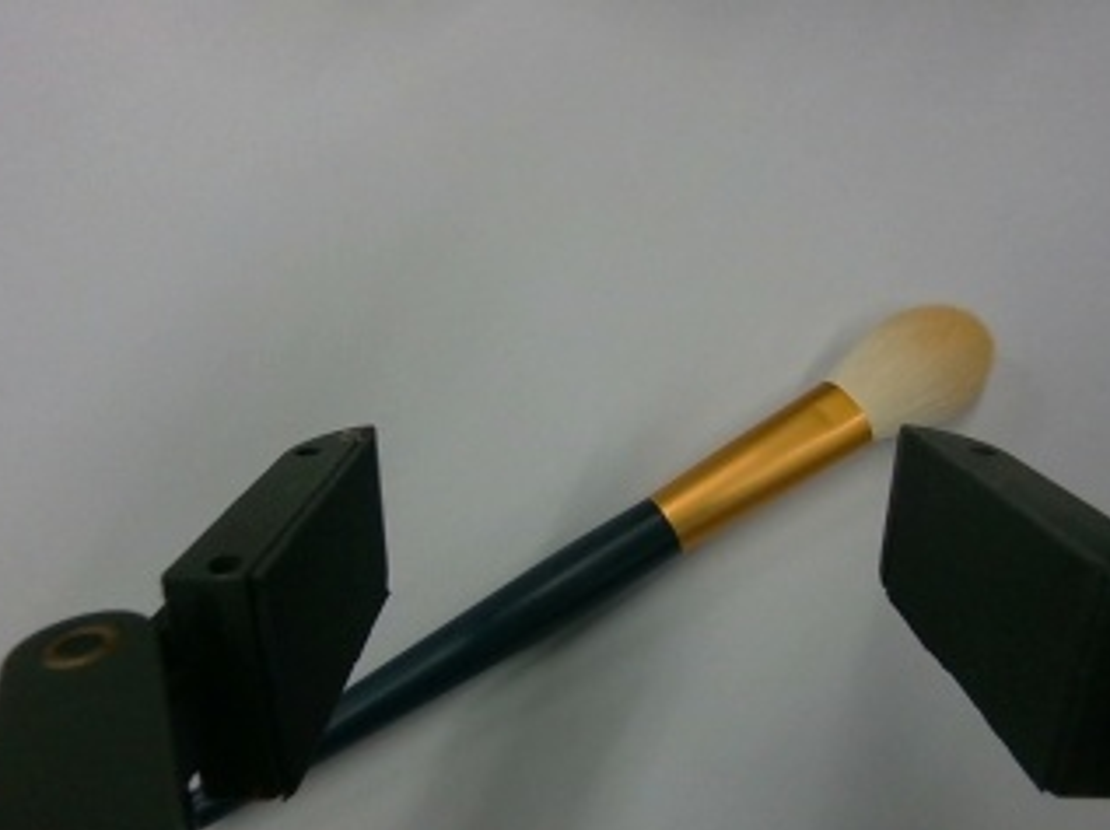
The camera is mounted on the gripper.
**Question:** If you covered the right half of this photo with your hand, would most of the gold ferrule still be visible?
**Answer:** no

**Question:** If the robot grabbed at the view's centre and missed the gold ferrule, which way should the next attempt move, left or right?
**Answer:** right

